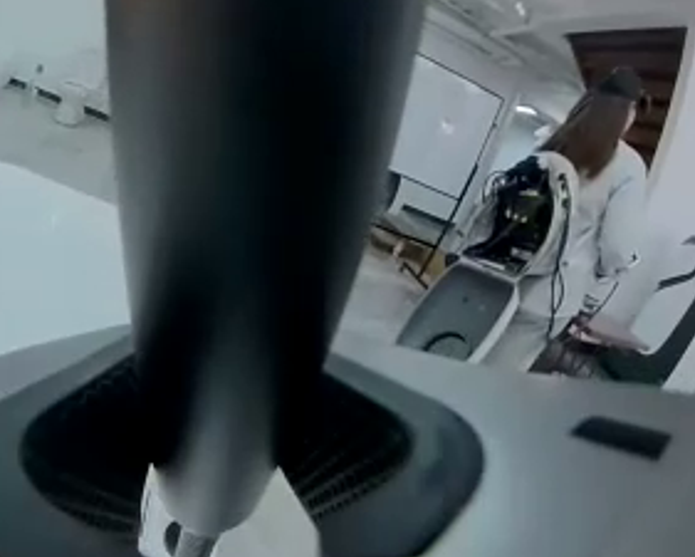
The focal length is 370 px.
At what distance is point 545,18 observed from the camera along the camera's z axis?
3.033 meters

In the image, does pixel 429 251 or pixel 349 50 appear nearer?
pixel 349 50

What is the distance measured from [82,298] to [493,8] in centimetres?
438.1

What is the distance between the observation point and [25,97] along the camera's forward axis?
8.602 feet

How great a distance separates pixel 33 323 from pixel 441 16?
4.535 metres

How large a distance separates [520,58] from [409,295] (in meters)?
3.160

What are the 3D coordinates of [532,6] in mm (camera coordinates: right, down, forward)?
(1994, -2345, 3047)

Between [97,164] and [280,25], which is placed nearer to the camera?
[280,25]

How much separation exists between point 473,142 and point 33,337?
311.8cm

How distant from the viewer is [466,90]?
9.039ft

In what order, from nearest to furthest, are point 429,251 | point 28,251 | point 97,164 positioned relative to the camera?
point 28,251, point 97,164, point 429,251

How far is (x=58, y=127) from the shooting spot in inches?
96.54

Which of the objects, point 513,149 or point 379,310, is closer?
point 379,310

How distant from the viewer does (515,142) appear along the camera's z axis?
513.0cm

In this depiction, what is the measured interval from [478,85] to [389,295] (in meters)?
1.734

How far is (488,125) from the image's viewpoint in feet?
9.656

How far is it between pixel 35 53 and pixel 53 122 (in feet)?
3.886

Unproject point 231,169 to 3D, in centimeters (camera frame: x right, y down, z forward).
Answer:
(-1.6, -1.5, 4.9)

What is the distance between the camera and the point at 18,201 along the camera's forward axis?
0.726 m

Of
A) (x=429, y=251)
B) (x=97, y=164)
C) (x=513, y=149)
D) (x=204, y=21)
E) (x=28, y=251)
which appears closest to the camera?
(x=204, y=21)

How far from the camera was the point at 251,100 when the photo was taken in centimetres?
4.5

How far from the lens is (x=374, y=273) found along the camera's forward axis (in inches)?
127.12

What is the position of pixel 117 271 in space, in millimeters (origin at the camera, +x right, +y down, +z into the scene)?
(-586, 13, 872)
